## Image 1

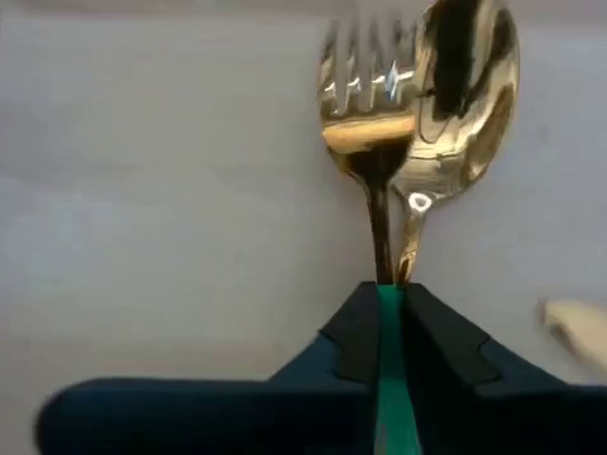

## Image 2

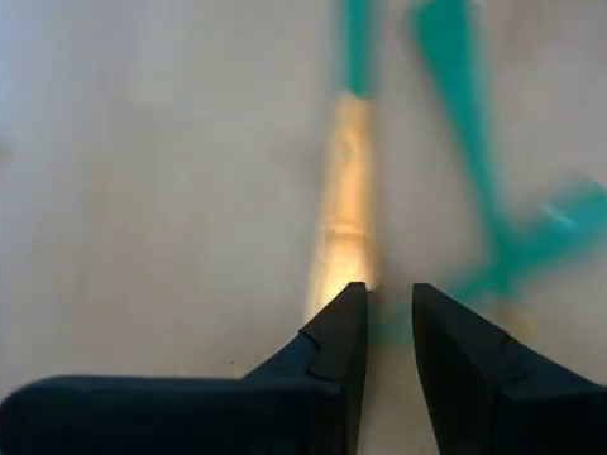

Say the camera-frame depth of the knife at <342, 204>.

0.155 m

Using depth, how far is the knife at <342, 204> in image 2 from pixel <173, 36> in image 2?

0.097 m

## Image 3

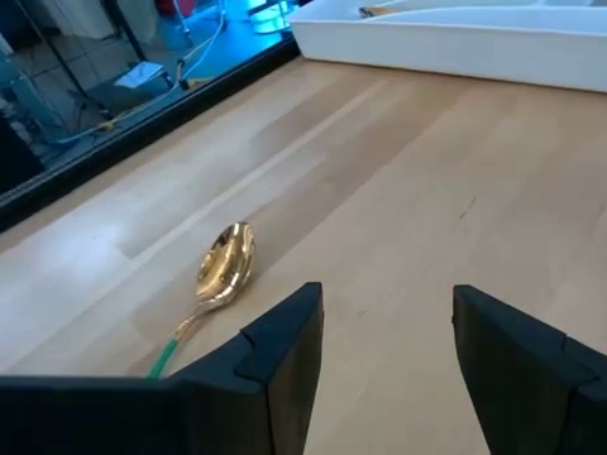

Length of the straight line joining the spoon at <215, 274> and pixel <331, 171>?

0.126 m

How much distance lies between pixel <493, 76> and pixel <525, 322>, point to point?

0.328 m

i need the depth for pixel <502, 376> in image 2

0.057 m

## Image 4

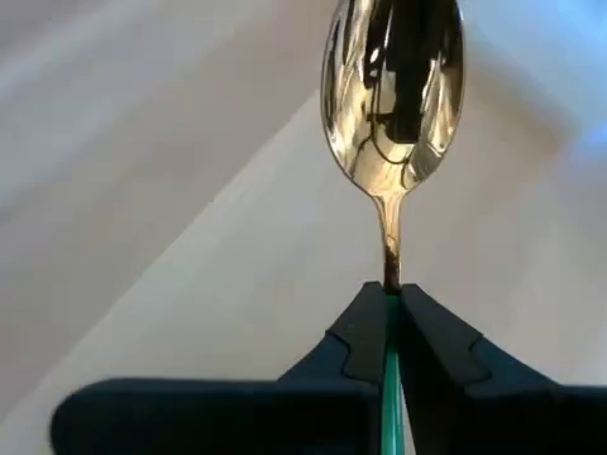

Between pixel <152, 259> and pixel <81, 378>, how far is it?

0.044 m

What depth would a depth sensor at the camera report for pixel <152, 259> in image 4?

0.153 m

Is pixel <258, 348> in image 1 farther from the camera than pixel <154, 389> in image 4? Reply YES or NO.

YES

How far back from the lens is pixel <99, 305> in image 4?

0.144 m

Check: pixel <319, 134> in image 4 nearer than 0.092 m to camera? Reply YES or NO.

NO

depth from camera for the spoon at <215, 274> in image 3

0.242 m

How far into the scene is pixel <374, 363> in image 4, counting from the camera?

0.063 m

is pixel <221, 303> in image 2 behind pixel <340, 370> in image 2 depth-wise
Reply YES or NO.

YES

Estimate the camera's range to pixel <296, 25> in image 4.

0.202 m

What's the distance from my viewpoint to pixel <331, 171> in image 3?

0.316 m

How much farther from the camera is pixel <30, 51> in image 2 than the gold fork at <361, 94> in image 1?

0.078 m

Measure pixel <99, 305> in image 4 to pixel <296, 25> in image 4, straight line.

0.153 m

